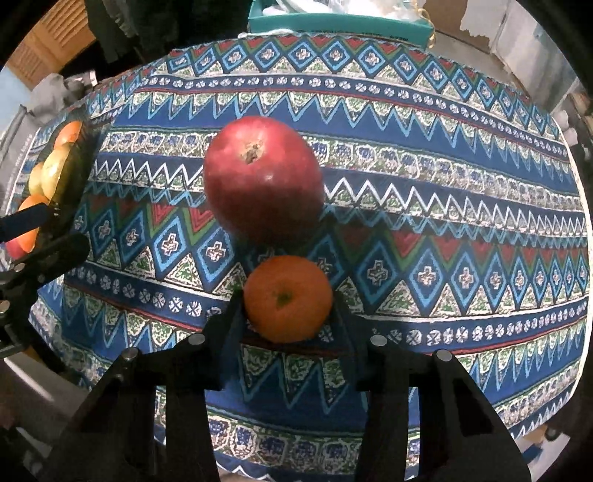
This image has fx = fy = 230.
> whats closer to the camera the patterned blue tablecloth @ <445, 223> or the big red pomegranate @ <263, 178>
The big red pomegranate.
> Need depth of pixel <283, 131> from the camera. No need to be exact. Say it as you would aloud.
One hundred five millimetres.
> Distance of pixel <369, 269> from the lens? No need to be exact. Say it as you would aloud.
One hundred thirty-nine millimetres.
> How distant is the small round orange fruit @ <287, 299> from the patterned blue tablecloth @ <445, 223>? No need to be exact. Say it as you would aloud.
One hundred thirty-one millimetres.
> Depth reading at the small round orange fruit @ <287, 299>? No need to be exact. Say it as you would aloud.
Ninety-four millimetres.
